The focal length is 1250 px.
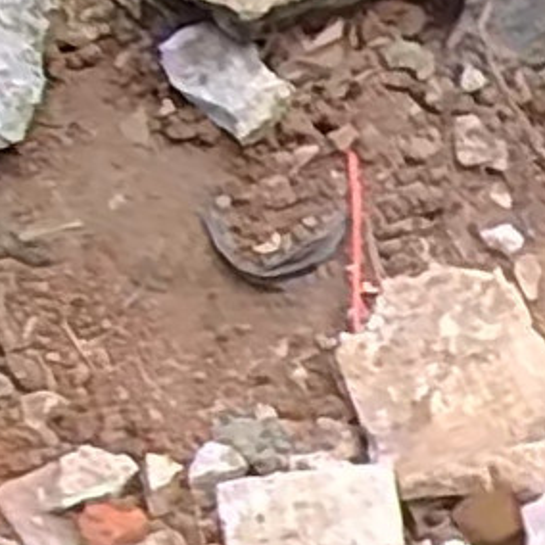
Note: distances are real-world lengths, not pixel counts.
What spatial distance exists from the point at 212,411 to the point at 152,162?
0.189 m

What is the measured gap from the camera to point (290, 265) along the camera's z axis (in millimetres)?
880

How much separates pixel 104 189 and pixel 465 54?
0.952 ft

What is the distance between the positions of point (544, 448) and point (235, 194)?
0.281 meters

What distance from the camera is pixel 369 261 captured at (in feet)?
2.908

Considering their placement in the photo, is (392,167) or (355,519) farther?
(392,167)

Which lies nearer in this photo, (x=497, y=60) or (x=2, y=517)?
(x=2, y=517)

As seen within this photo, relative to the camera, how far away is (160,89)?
0.910 m

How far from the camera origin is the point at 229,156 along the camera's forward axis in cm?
89.8

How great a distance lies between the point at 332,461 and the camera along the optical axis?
78.7 centimetres

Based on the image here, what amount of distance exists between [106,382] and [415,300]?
216mm

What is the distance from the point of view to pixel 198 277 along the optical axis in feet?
2.893

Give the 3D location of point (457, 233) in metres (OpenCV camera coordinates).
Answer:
(0.133, -0.028, 0.900)

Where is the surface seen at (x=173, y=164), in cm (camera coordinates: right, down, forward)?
(-7.1, -7.8, 90.3)

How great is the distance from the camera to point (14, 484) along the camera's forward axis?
2.596 ft

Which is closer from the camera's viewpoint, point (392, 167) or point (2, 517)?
point (2, 517)

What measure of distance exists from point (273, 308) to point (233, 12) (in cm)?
20.7

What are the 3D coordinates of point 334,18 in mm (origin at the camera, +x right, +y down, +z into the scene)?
(46, -187, 915)

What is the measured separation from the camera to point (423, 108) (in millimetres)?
936

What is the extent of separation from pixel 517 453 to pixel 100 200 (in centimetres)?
34.1

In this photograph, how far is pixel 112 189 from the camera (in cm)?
89.8
